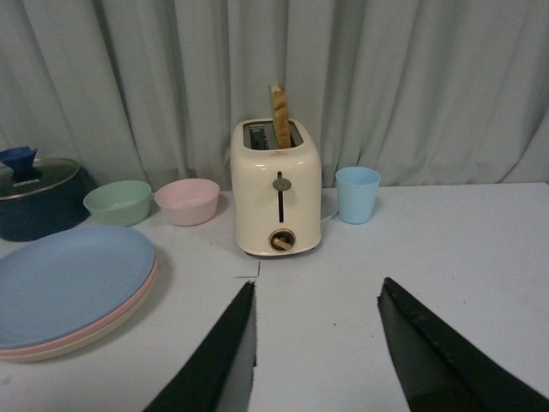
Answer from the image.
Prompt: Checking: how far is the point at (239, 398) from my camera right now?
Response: About 7.9 centimeters

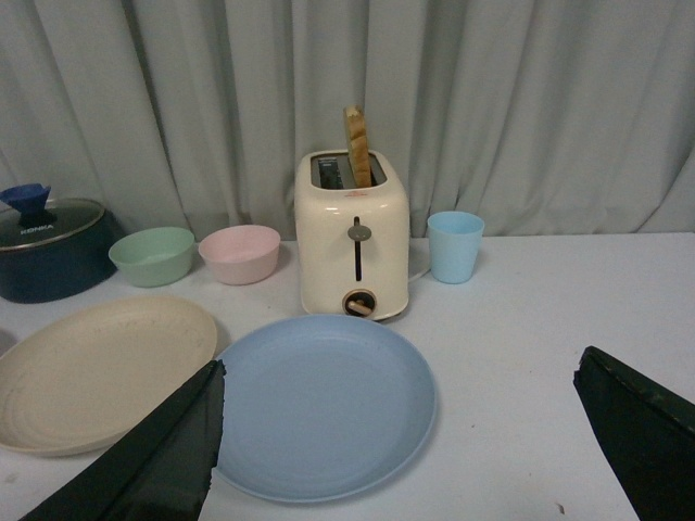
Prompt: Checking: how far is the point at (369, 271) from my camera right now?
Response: About 48.8 centimeters

